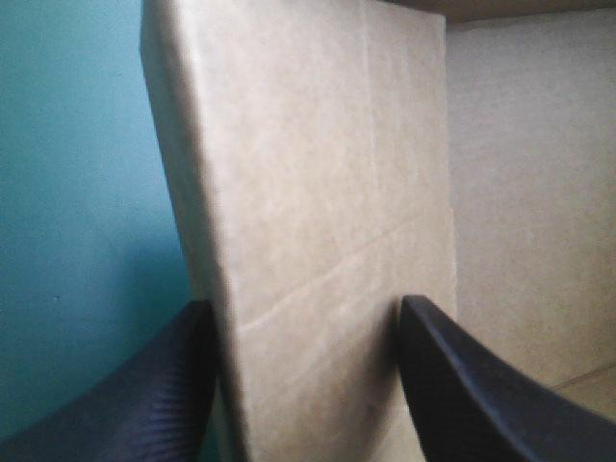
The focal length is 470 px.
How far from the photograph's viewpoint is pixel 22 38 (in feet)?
0.86

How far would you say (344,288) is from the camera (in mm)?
109

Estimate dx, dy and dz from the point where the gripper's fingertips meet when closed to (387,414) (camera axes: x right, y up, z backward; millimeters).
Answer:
(21, -24, -9)

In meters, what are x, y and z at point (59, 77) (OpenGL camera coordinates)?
(-0.134, 0.071, -0.263)

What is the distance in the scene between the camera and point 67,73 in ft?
0.87

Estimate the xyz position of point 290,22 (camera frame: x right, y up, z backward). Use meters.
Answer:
(-0.003, 0.034, -0.089)

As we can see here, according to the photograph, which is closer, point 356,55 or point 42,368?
point 356,55

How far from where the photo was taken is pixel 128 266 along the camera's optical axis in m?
0.25

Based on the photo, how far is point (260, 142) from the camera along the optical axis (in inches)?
3.37

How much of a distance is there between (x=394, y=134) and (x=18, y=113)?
215 millimetres

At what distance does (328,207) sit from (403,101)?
0.04 metres

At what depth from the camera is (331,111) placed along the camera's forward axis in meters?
0.10

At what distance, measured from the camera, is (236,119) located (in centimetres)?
8.1

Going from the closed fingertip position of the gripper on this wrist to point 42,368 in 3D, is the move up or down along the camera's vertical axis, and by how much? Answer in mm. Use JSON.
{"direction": "down", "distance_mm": 43}

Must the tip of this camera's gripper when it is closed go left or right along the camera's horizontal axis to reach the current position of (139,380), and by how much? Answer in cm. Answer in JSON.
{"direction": "left", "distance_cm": 2.9}

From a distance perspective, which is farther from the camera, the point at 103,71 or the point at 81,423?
the point at 103,71

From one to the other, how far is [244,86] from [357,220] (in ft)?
0.15

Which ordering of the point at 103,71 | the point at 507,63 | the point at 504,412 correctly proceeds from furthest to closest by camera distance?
the point at 103,71
the point at 507,63
the point at 504,412

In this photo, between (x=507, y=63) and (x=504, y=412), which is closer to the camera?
(x=504, y=412)

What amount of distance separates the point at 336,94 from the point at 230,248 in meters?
0.04

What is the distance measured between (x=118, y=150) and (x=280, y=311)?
0.20m

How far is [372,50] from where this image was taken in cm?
11.3

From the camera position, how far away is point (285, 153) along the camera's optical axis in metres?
0.09

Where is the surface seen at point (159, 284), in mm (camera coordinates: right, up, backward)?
(-76, -41, -252)

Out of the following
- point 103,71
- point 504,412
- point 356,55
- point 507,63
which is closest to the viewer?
point 504,412

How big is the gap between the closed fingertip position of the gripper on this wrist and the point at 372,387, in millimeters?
21

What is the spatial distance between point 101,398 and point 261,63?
0.06 metres
